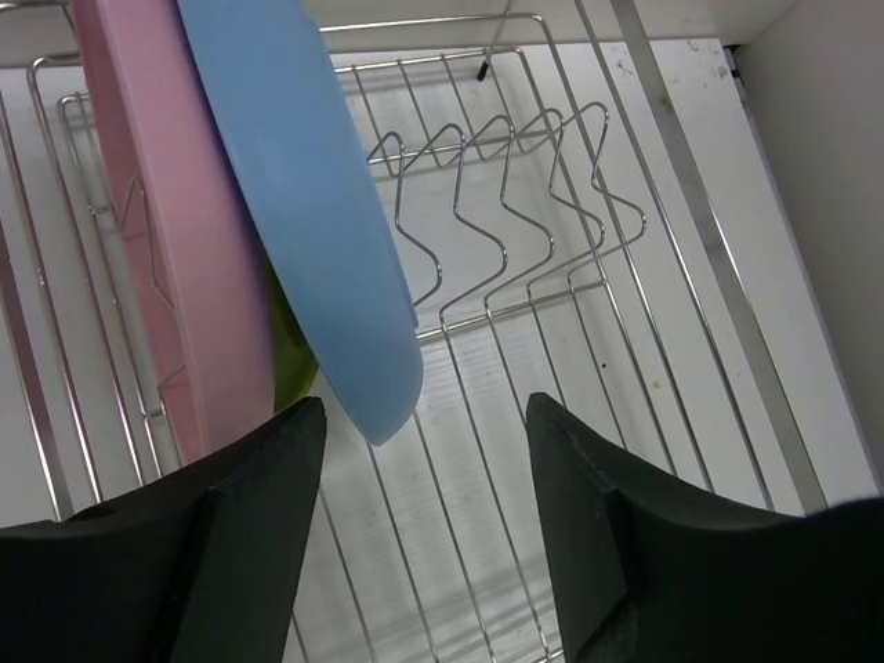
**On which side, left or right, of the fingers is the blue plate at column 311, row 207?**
The blue plate at column 311, row 207? left.

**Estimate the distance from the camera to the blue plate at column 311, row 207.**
Close to 0.126 m.

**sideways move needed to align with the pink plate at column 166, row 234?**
Maybe 0.055 m to the left.

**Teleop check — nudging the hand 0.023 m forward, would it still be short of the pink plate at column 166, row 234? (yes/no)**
No.

